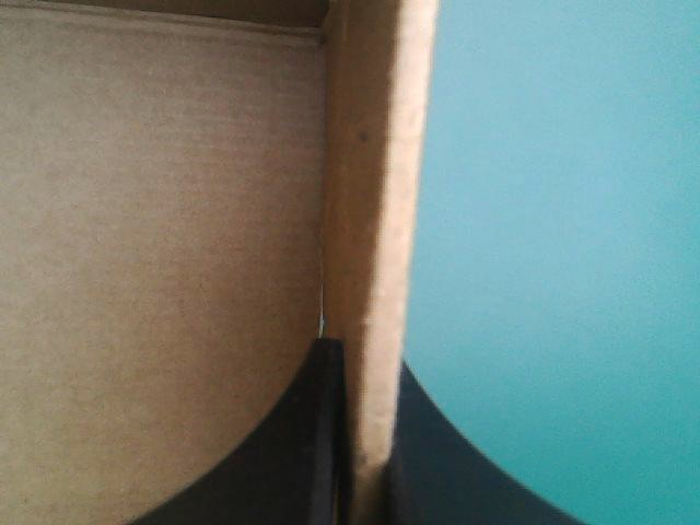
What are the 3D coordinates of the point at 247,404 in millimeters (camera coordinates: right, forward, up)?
(-33, 178, -55)

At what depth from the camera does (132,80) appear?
0.539ft

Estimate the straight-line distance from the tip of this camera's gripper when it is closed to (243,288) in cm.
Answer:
6.6

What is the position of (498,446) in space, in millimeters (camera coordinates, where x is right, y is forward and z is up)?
(58, 211, -81)

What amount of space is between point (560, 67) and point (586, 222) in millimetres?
60

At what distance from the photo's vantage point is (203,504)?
2.43 inches

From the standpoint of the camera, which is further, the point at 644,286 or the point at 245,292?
the point at 644,286

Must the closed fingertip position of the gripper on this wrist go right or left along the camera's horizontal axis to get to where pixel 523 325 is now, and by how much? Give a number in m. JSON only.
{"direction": "right", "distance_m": 0.066}

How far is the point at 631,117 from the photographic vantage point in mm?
215

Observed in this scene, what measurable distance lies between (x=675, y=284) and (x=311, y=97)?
0.17 meters

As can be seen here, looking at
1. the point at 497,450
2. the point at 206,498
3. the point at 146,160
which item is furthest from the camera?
the point at 497,450

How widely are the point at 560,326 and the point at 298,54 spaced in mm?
143

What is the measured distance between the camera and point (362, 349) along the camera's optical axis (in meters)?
0.08

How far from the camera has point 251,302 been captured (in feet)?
0.58

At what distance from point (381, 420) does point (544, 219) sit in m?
0.15

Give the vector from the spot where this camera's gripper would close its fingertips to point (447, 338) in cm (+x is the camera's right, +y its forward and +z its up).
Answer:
(3.6, 8.0, -0.6)

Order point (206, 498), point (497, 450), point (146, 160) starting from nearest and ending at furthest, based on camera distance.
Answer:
point (206, 498), point (146, 160), point (497, 450)

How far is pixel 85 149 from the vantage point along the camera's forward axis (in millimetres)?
165

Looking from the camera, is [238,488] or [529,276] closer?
[238,488]

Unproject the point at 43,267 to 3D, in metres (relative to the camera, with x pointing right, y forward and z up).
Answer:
(-0.094, 0.167, -0.009)

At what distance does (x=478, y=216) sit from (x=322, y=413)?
13.2 cm

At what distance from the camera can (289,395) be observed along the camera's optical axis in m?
0.09

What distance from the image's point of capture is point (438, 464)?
0.240 ft

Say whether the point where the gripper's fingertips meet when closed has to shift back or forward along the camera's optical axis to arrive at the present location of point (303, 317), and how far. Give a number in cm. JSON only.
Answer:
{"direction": "forward", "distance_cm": 5.6}

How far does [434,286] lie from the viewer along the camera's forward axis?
19.9 cm

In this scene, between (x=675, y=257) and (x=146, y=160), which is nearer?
(x=146, y=160)

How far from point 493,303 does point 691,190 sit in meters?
0.10
